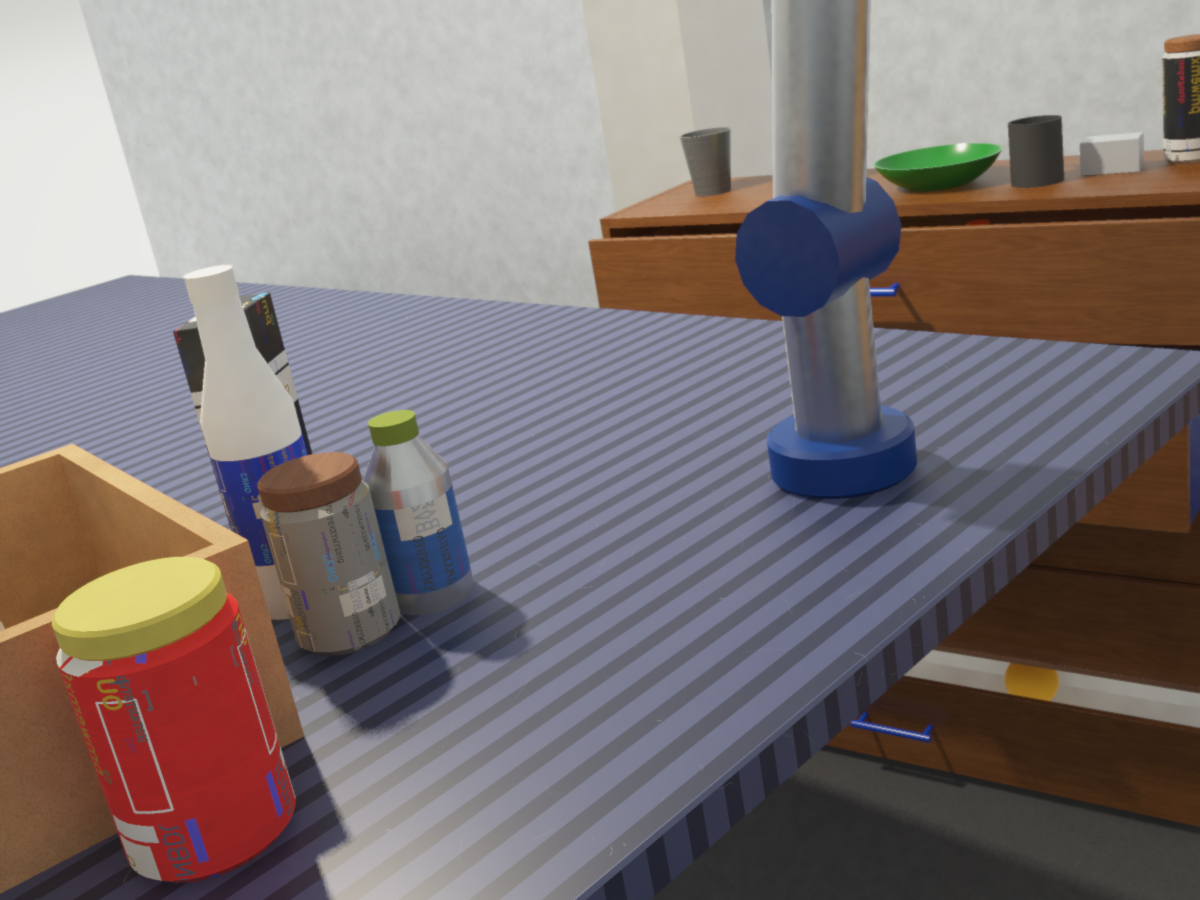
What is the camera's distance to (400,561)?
0.808m

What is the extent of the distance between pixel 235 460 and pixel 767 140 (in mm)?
3192

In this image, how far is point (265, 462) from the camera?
81.1 cm

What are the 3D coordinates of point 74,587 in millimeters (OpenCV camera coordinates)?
(-370, 97, 896)

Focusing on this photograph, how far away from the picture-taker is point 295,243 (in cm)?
538.2

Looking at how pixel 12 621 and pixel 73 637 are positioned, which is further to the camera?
pixel 12 621

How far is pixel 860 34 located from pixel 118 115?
18.363ft

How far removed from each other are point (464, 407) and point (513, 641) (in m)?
0.492

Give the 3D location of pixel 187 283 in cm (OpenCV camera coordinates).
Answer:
(-25.6, -10.3, 78.8)

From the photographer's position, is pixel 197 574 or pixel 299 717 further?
pixel 299 717

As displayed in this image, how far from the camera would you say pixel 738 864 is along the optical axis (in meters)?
1.796

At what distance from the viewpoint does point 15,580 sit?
870mm

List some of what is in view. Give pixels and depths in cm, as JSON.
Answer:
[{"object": "jar", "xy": [328, 553], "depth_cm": 75.7}]

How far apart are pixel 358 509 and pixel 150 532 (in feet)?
0.404

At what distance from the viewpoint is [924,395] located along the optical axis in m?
1.042

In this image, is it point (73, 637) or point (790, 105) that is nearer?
point (73, 637)

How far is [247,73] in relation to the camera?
515.8cm

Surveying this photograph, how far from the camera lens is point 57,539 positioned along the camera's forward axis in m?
0.883
